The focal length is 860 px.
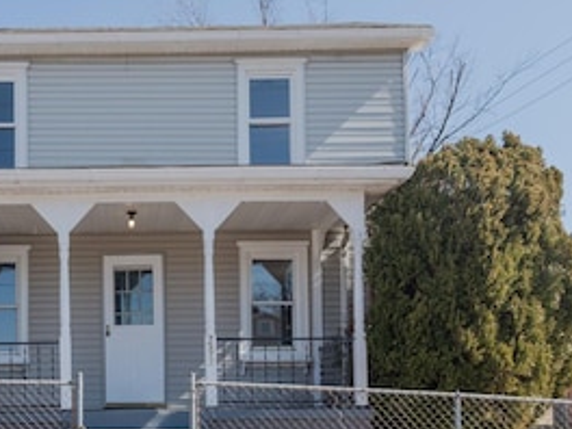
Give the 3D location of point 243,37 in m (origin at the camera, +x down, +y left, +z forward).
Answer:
(-2.53, 0.63, 12.55)

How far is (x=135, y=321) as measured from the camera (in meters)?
12.0

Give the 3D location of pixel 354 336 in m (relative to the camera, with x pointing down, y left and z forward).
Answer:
(1.52, -0.82, 10.92)

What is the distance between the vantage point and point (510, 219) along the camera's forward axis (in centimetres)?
1043

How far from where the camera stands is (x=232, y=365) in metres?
11.9

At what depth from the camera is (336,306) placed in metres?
12.7

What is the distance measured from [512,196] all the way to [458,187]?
0.61m

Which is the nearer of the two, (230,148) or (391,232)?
(391,232)

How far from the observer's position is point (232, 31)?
492 inches

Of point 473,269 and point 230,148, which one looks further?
point 230,148

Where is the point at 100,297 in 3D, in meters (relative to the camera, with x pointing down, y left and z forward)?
(1.18, 2.61, 11.91)

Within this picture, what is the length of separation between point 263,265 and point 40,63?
4.35 meters

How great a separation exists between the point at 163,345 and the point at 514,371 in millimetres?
4598

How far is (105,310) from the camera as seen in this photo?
11869 millimetres

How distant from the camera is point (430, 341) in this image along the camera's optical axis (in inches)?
399

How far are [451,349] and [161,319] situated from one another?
4.06m

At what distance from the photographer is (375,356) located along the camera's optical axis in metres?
10.7

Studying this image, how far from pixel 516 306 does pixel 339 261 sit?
3.24 m

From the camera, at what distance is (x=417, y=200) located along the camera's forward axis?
10.5 meters

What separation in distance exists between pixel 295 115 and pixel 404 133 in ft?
5.21
